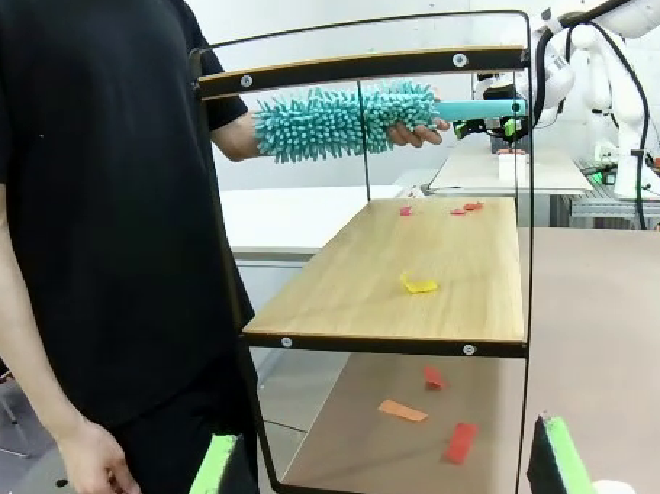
<question>I need to know if the point at (604, 275) is closer than 1 m to the camera.</question>
<answer>yep</answer>
<question>Next: the point at (192, 444) or the point at (518, 390), which is closer to the camera?</question>
<answer>point at (518, 390)</answer>
<question>Which is the more distant of the point at (148, 189) and the point at (16, 38)?</question>
<answer>point at (148, 189)</answer>
